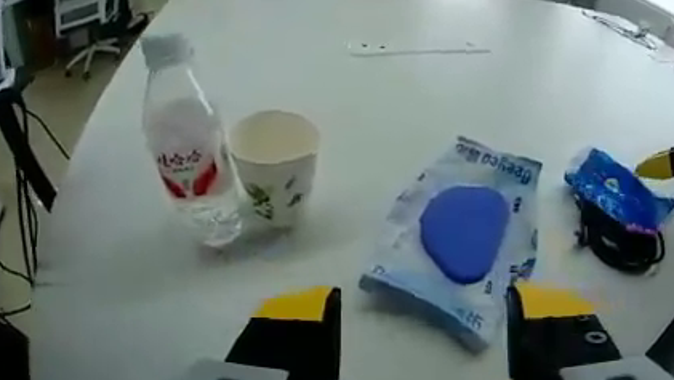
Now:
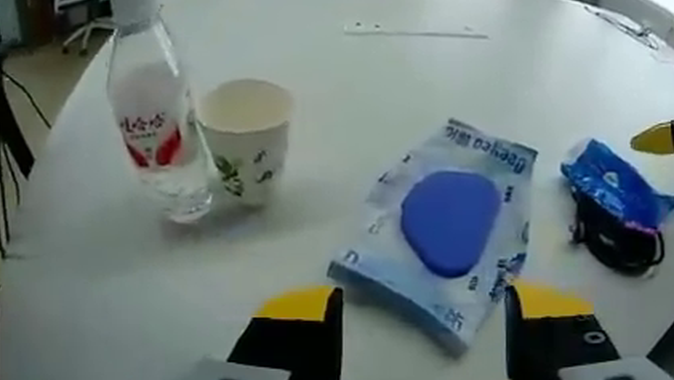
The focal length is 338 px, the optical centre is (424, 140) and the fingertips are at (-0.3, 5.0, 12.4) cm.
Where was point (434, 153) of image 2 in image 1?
[446, 170]
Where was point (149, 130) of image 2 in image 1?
[187, 165]
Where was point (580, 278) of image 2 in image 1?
[585, 278]
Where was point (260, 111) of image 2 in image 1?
[288, 142]
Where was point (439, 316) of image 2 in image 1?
[461, 318]
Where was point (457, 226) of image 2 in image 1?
[471, 237]
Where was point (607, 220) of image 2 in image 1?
[609, 224]
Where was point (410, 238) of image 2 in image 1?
[430, 250]
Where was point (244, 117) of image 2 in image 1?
[273, 148]
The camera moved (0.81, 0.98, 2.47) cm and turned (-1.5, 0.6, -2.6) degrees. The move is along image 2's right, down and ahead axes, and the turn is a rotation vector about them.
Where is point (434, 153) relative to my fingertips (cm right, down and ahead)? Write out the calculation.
Match in image 1: (446, 170)
Lens distortion: small
Corrected for the turn = (446, 170) rotated by (1.5, -0.6, 2.6) degrees = (441, 162)
Disparity in y = 162 - 153 = 9 px, too small to triangulate
Depth: about 32.0 cm
Right of the camera = (x - centre x) * depth / focal length = (434 - 424) * 32.0 / 338 = 0.9 cm
Down from the camera = (y - centre y) * depth / focal length = (153 - 140) * 32.0 / 338 = 1.2 cm
Offset = (right, down, depth) - fingertips = (0.9, 1.2, 32.0) - (-0.3, 5.0, 12.4) = (1.2, -3.8, 19.6) cm
Between the fingers? no
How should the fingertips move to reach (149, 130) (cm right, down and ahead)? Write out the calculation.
Match in image 1: (187, 165)
Lens distortion: too large to triangulate
Depth: about 15.0 cm
Right of the camera: about -16.2 cm
Down from the camera: about -0.6 cm
Offset = (right, down, depth) - fingertips = (-16.2, -0.6, 15.0) - (-0.3, 5.0, 12.4) = (-15.9, -5.6, 2.6) cm
Between the fingers? no
